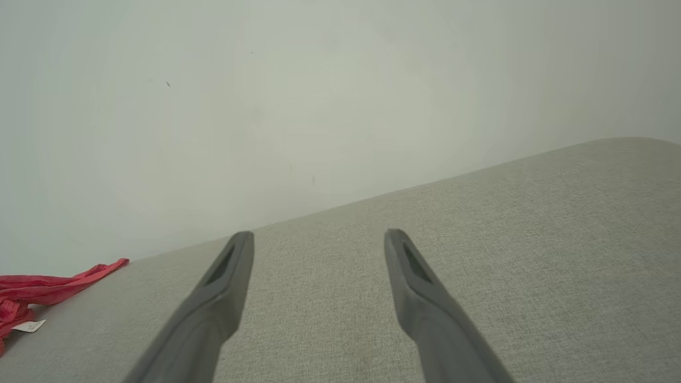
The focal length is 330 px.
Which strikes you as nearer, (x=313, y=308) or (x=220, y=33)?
(x=313, y=308)

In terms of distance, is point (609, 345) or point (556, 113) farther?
point (556, 113)

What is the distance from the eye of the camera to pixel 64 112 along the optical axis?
2.059 feet

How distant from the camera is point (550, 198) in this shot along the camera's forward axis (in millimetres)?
333

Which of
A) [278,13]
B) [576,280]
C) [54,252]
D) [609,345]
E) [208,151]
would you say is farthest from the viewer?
[54,252]

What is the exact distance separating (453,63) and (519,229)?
0.362 metres

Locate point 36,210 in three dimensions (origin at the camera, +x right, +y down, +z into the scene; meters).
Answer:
(-0.694, 0.040, 0.705)

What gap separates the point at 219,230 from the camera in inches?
27.29

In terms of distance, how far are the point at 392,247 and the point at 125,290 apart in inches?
18.40

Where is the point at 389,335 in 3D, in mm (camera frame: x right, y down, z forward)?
(37, 106, 229)

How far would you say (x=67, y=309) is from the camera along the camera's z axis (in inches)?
16.88

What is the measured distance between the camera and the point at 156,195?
0.675 m

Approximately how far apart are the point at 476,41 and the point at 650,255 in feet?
1.409

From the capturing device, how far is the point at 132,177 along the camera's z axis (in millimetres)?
665

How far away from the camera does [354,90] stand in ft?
1.928

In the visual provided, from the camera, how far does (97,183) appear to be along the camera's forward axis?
0.674 m

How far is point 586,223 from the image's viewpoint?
280 millimetres

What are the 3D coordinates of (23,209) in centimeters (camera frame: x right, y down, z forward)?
(-73.0, 3.7, 70.7)

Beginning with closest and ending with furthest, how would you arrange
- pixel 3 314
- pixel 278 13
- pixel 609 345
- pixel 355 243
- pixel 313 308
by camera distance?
pixel 609 345, pixel 313 308, pixel 355 243, pixel 3 314, pixel 278 13

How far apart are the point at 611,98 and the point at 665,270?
46.9 cm

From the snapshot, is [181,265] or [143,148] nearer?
[181,265]

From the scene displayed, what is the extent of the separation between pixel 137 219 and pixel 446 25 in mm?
709

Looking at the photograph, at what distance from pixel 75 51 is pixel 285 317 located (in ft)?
2.106
